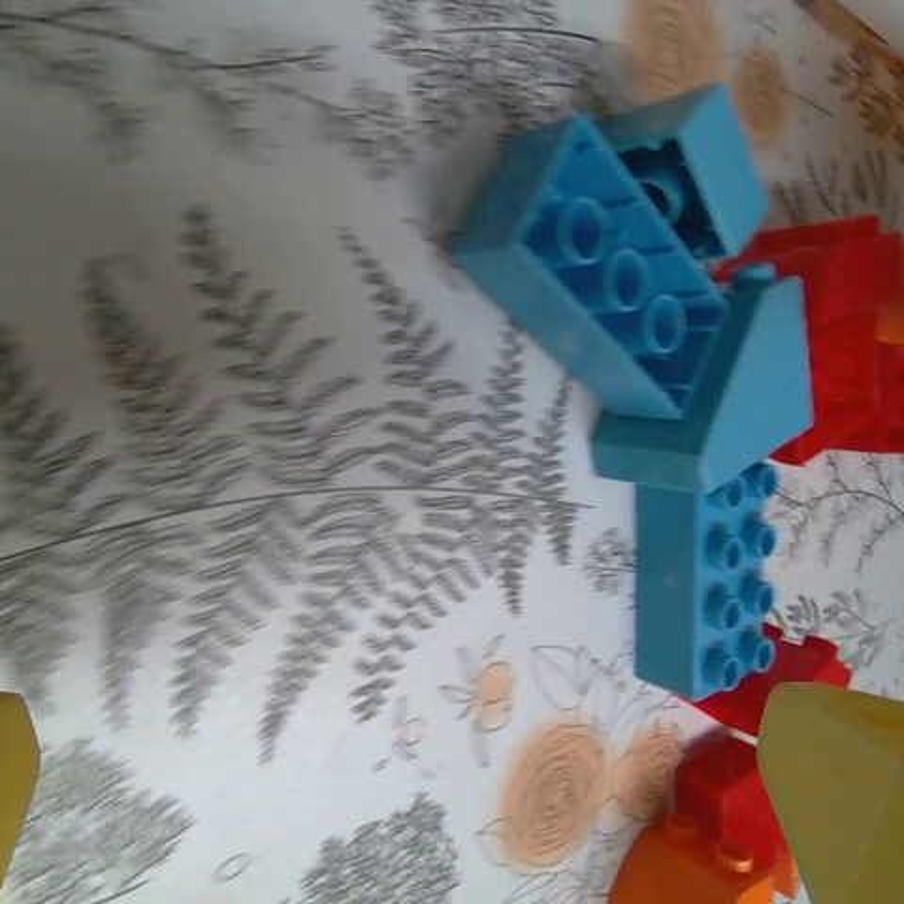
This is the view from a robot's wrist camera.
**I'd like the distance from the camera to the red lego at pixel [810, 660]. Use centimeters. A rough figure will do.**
21 centimeters.

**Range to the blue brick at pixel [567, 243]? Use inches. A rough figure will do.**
6 inches.

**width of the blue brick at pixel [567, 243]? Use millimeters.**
36 millimeters.

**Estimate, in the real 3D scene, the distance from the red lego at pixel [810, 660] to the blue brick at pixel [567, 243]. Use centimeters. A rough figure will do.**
14 centimeters.

